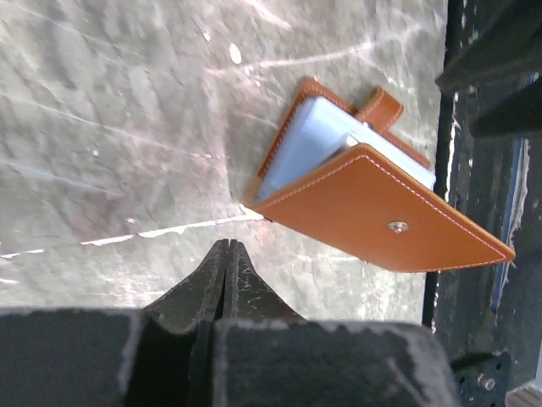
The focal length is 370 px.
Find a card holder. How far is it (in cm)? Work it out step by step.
Position in the image: (358, 205)
Opposite edges: (274, 141), (509, 260)
Apparent size = sqrt((509 - 274)**2 + (260 - 141)**2) = 263 px
True size ~ 12.5 cm
Depth = focal length * true size / apparent size = 370 * 12.5 / 263 = 17.6 cm
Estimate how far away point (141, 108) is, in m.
0.171
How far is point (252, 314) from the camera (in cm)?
7.7
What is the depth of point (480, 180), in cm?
25.4
